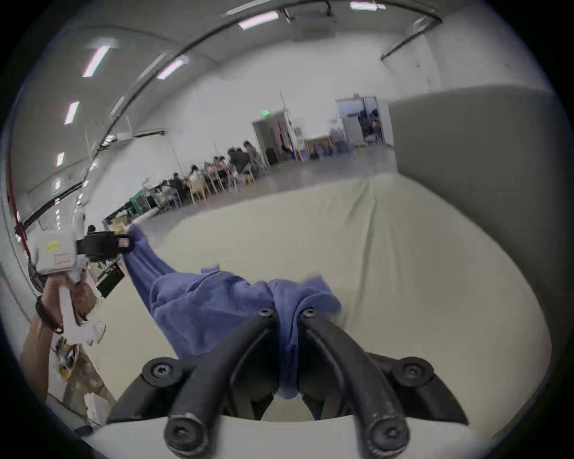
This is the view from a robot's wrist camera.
> How far back from the lens is pixel 156,181 (feet)?
25.3 feet
> i need the depth for pixel 251,163
I need it in feet.
16.2 feet
> Work out whether pixel 344,254 or pixel 207,99 is the more distant one.
pixel 207,99
> what's the real distance pixel 207,99 to pixel 344,254
I need it in feet.
27.5 feet
> Can you measure pixel 251,163 to pixel 399,218 (feet)?
16.5 feet
